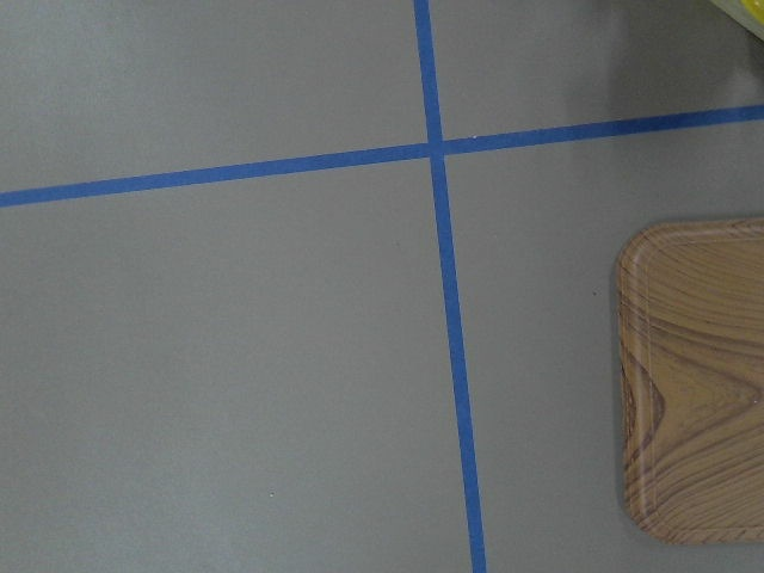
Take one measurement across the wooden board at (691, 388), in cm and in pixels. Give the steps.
True size ≈ 22.0 cm
Opposite edges: (691, 223), (691, 542)
Apparent size = 542 − 223 = 319 px
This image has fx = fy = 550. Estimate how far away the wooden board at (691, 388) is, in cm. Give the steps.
Distance = focal length × true size / apparent size = 550 × 22.0 / 319 = 37.9 cm
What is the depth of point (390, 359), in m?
0.398
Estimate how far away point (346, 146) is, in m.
0.392
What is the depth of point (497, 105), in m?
0.385
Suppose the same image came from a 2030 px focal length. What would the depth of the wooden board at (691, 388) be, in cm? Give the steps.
Distance = focal length × true size / apparent size = 2030 × 22.0 / 319 = 140.0 cm
